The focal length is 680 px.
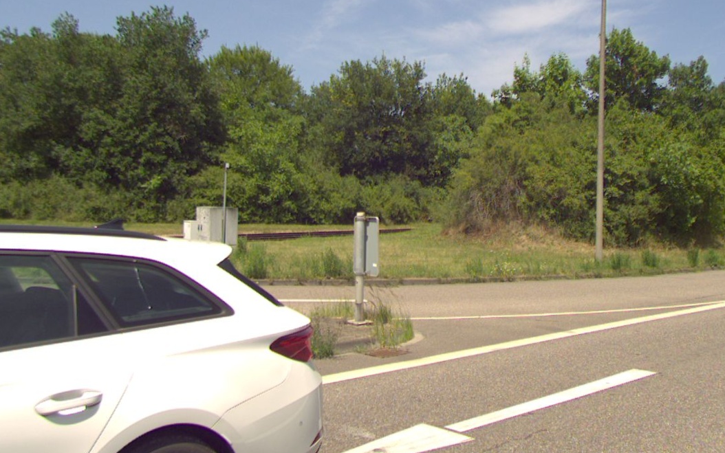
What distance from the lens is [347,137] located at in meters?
59.9

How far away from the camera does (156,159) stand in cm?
4060

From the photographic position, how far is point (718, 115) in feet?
101

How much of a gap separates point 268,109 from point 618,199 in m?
29.3

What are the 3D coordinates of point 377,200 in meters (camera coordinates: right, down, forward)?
(1.07, -1.78, 47.90)

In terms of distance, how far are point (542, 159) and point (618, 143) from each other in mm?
3045

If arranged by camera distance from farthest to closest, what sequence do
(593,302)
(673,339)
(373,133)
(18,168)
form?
1. (373,133)
2. (18,168)
3. (593,302)
4. (673,339)

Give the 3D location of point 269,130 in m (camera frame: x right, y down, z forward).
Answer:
(-6.83, -6.72, 49.91)

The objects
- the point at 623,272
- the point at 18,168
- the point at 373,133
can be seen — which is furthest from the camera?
the point at 373,133

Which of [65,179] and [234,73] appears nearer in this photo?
[65,179]

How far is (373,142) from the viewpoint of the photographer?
180ft

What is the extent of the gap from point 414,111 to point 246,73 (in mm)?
14212

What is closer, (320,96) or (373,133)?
(373,133)

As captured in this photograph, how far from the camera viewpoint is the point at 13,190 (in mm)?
39863

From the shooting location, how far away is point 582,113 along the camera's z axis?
3573 centimetres

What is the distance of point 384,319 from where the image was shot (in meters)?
9.51

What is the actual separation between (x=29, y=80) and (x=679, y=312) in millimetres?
43437

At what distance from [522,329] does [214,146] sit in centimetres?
3821

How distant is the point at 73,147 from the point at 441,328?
4104 cm

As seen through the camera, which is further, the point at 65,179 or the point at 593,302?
the point at 65,179

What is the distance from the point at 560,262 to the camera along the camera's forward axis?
19890 millimetres

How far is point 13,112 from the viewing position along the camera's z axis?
137 feet

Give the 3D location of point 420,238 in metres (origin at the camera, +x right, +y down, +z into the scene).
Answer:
(2.57, 0.51, 30.08)
